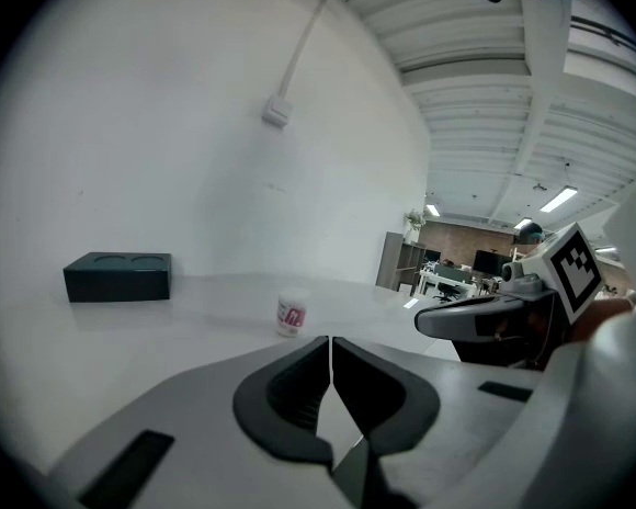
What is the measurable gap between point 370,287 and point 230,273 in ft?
1.785

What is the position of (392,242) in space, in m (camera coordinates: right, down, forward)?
(0.539, -0.086, 1.137)

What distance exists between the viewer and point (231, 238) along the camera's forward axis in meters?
0.489

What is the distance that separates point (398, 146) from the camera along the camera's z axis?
105.4cm

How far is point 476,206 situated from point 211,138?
5278 mm

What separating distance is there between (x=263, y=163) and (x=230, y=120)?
0.559 ft

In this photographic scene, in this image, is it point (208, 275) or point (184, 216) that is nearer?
point (184, 216)

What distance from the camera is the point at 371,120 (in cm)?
78.9

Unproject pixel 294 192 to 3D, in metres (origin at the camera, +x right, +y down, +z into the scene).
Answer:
(-0.090, -0.232, 0.599)

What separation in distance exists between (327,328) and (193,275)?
1.357 ft

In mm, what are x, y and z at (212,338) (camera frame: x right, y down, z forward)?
(-176, 137, 234)

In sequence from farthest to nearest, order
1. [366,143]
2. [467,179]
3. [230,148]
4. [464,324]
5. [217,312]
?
[467,179] > [366,143] > [230,148] > [217,312] > [464,324]

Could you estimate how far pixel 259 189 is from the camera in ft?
1.672

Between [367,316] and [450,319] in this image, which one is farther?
[367,316]

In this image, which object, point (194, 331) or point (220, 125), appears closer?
point (194, 331)

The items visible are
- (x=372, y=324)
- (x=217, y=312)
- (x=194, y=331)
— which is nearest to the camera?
(x=194, y=331)

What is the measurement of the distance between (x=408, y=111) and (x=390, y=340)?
1781mm

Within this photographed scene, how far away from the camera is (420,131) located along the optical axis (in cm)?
133.6

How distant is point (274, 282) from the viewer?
53.6 cm

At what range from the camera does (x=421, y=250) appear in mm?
1527

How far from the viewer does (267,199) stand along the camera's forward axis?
1.757 feet

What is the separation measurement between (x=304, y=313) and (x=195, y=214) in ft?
1.316

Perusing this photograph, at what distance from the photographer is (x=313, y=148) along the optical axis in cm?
60.1
